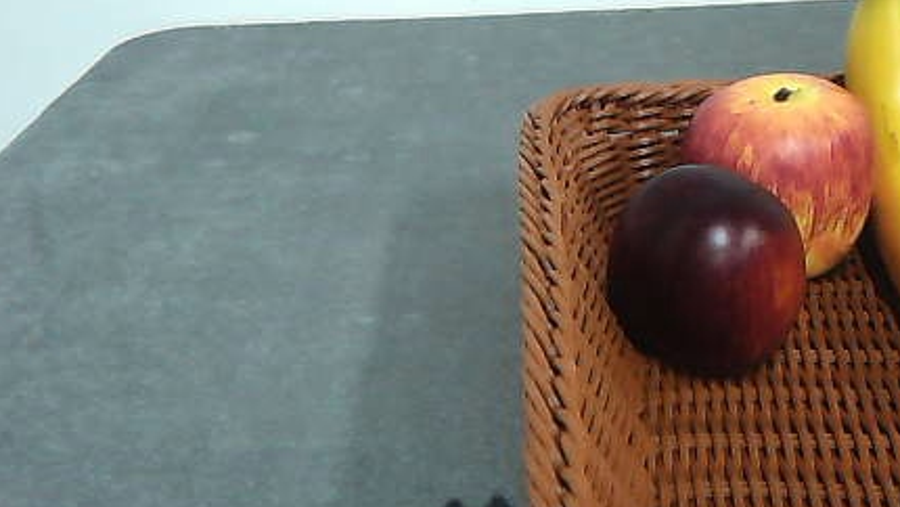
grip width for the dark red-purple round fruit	6.4 cm
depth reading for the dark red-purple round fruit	28.9 cm
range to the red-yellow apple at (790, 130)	32.7 cm
